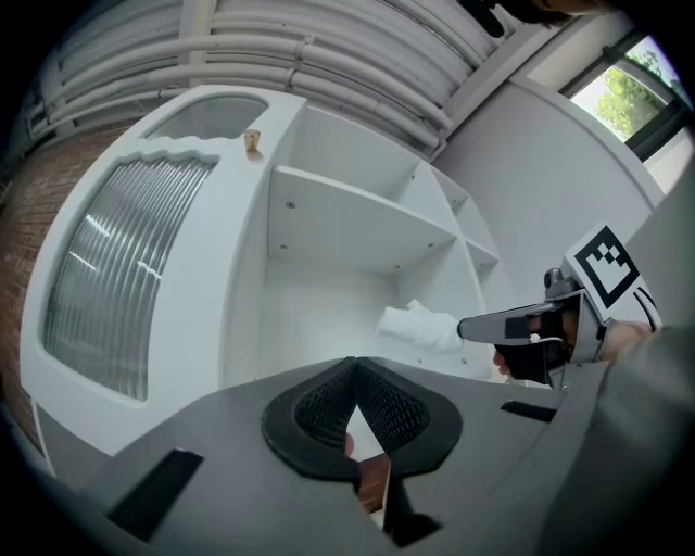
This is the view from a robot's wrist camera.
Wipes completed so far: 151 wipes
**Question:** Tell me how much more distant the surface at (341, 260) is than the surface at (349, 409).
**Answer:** roughly 325 millimeters

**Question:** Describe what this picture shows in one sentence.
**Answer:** A fisheye view over a black and grey gripper shows a white cabinet with open shelves and a ribbed glass door, while a second hand-held gripper reaches in with a white cloth-like item.

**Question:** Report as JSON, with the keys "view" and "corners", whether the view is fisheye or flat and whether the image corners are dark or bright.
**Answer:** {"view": "fisheye", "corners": "dark"}

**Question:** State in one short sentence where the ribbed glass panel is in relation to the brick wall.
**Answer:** The ribbed glass panel is in front of the brick wall, to its right.

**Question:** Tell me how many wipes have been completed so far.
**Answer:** 151 wipes

